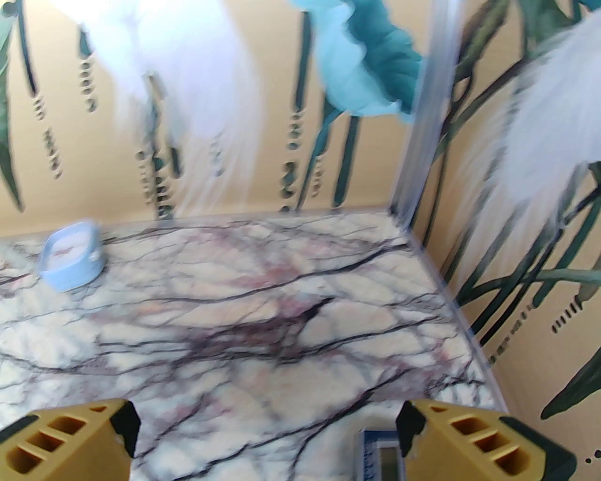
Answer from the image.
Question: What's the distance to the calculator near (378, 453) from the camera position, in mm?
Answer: 190mm.

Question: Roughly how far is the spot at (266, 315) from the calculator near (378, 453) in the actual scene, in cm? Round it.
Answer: 19cm.

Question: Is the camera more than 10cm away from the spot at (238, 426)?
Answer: Yes.

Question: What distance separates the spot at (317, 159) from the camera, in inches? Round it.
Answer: 18in.

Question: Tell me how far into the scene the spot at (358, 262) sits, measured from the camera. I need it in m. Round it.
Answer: 0.41m.

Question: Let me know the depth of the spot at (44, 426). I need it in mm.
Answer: 55mm.

